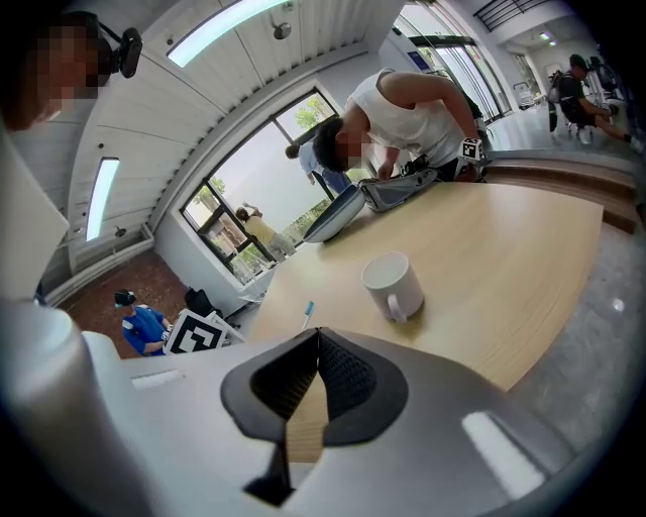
Is the gap between the camera and the surface at (442, 219) smaller than 700 mm?
A) Yes
B) No
A) Yes
What's the distance from my viewpoint to the surface at (316, 224)?
A) 669 mm
B) 939 mm
B) 939 mm
Tell me the distance between the camera and the surface at (295, 173).
A) 2381 mm
B) 3730 mm
A) 2381 mm
